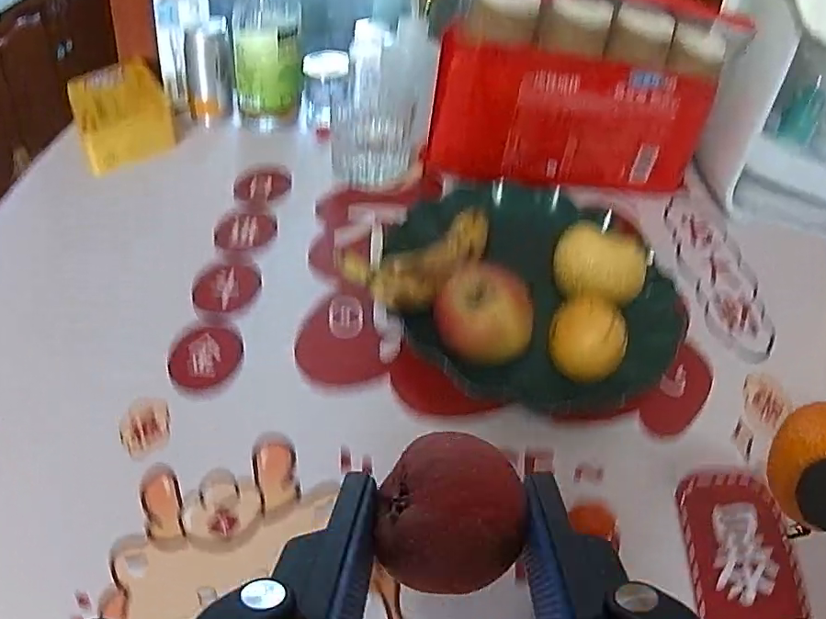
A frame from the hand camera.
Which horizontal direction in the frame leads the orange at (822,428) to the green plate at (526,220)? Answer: Left
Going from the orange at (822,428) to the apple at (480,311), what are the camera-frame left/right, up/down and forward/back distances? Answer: 3.1 in to the left, then 1.8 in up, then 8.8 in forward
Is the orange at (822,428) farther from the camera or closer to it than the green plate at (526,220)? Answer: Closer
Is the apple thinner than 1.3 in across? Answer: Nope
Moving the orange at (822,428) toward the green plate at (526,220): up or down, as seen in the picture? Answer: Up
